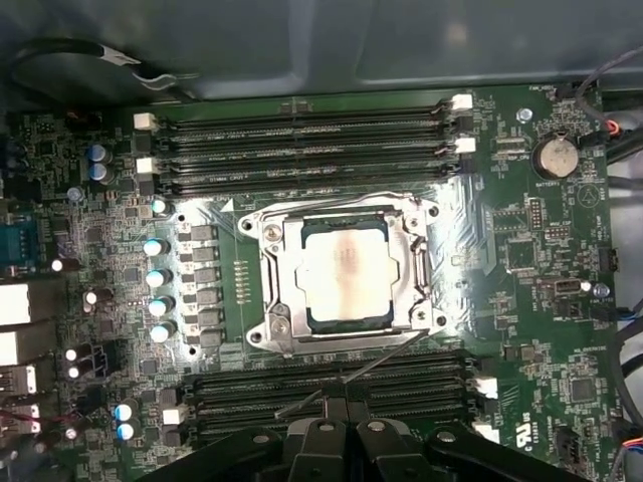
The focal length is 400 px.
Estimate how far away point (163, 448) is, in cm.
19.9
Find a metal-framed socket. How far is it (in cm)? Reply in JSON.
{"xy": [348, 275], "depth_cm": 19.5}
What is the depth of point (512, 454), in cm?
9.9
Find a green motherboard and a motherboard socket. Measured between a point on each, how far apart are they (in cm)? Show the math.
Green motherboard: pixel (523, 261), depth ≈ 20.9 cm
Motherboard socket: pixel (267, 284), depth ≈ 19.7 cm
Difference across the image ≈ 13.4 cm
Depth difference = 20.9 − 19.7 = 1.2 cm
Total distance = √(difference across the image² + depth difference²) = √(13.4² + 1.2²) = 13.5 cm
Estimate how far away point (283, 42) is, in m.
0.157
